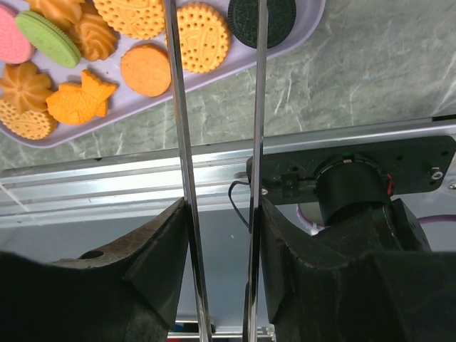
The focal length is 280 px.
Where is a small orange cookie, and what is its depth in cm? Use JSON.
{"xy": [144, 64], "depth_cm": 21.9}
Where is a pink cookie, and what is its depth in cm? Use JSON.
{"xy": [16, 50], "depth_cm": 21.7}
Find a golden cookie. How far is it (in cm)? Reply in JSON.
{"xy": [32, 125], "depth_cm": 25.9}
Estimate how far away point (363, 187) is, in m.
0.242
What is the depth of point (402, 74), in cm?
22.7
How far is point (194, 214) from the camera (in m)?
0.131
